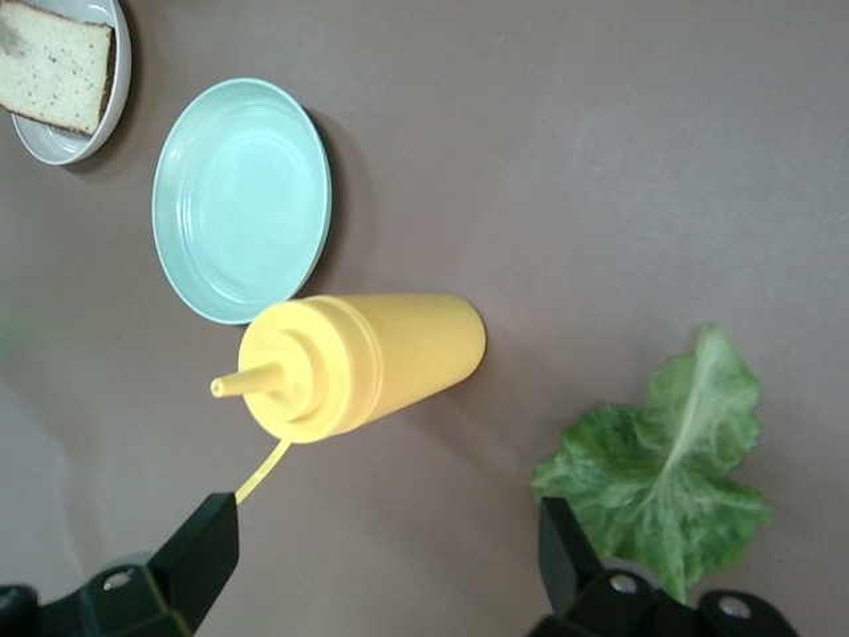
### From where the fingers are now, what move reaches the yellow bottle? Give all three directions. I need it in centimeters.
Left by 2.9 cm, up by 3.7 cm, forward by 4.9 cm.

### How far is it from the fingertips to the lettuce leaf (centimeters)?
Approx. 19.2 cm.

